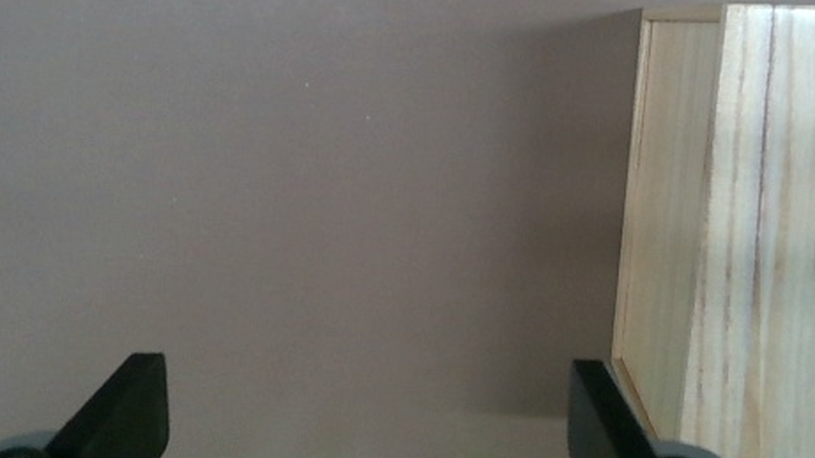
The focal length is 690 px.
TCP lateral offset to the wooden box @ column 792, row 317 ... Right by 0.256 m
the wooden box @ column 792, row 317 along-axis offset from the gripper tips ... 0.270 m
